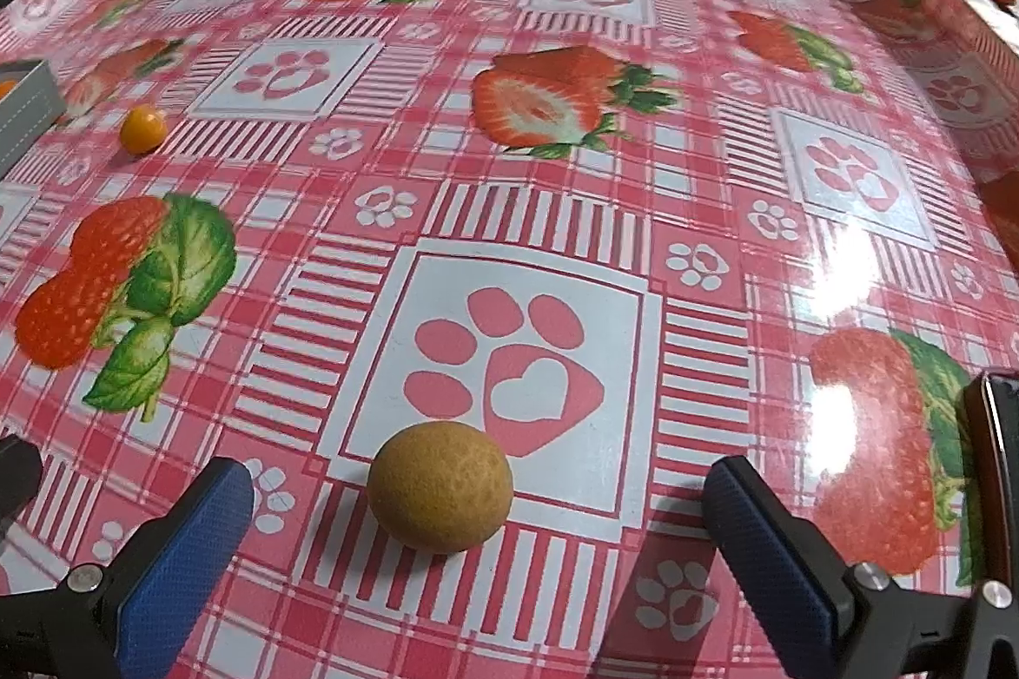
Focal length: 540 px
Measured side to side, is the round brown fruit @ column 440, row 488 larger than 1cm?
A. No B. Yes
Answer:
B.
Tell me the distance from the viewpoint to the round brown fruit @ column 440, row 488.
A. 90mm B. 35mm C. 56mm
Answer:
A.
